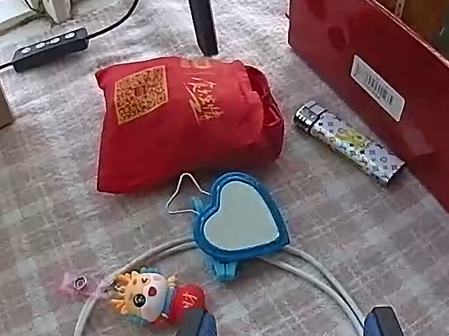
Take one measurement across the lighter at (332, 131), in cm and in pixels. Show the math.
True size ≈ 8.2 cm
Endpoints: (298, 108), (396, 174)
Size in the image = √((396 − 298)² + (174 − 108)²) = 118 px
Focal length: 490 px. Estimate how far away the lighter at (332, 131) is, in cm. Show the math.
Depth = focal length × true size ÷ size in the image = 490 × 8.2 ÷ 118 = 34.1 cm
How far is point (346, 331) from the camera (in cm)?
25.5
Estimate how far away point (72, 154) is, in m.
0.31
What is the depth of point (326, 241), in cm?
28.7
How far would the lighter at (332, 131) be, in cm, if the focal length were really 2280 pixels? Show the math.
Depth = focal length × true size ÷ size in the image = 2280 × 8.2 ÷ 118 = 158.4 cm
